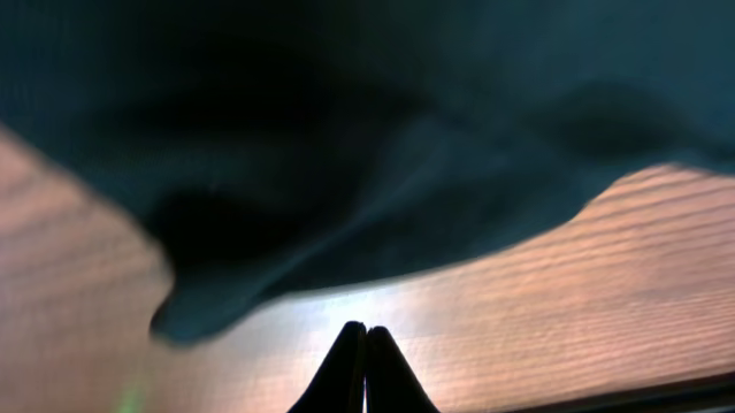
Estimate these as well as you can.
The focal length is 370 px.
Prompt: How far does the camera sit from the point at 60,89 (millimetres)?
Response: about 106 mm

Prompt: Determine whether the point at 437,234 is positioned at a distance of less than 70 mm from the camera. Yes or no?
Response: no

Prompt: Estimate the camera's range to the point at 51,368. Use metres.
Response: about 0.161 m

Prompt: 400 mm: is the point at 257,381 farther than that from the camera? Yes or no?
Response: no

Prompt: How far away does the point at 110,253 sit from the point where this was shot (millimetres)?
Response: about 137 mm

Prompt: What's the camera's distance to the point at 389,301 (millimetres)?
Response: about 170 mm

